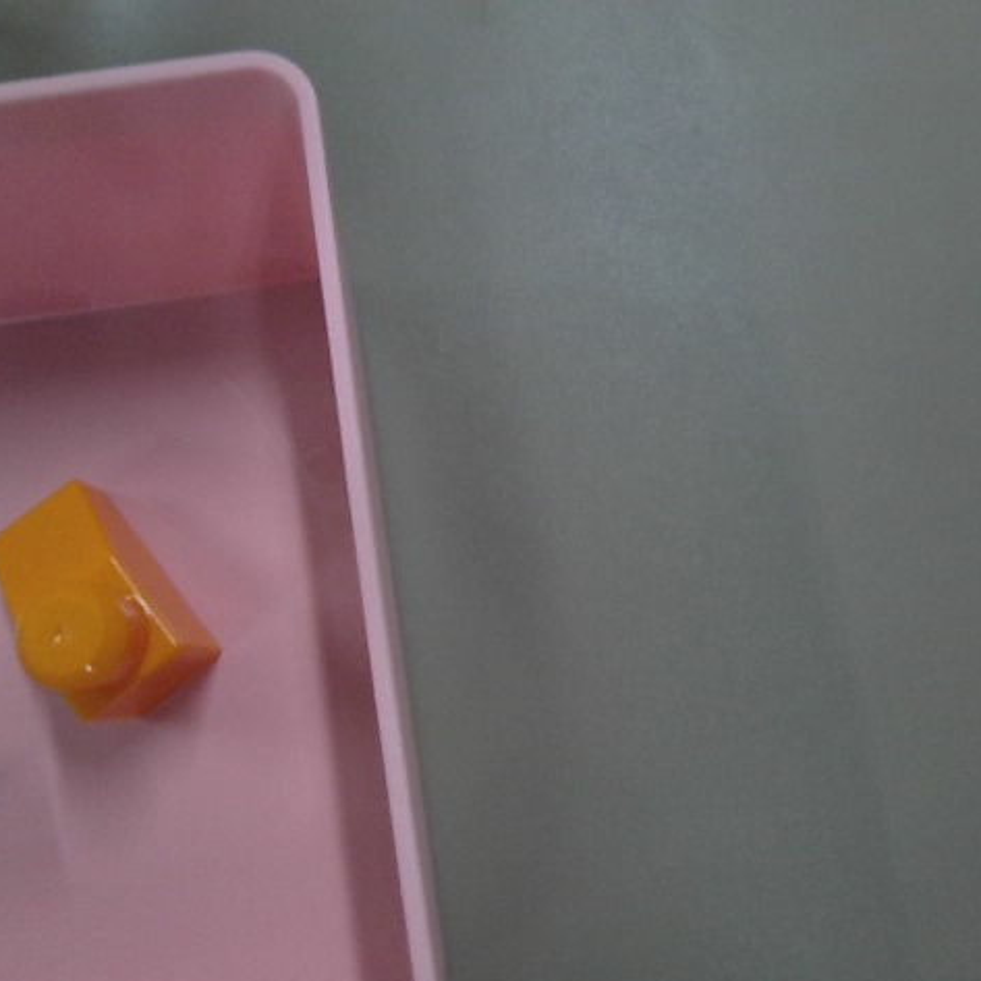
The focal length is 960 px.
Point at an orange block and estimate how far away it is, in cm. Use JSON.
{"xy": [110, 637], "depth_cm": 23.4}
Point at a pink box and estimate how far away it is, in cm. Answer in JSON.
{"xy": [121, 312], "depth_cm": 30.7}
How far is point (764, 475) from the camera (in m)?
0.310
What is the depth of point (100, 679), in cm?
23.4
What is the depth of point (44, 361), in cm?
30.3
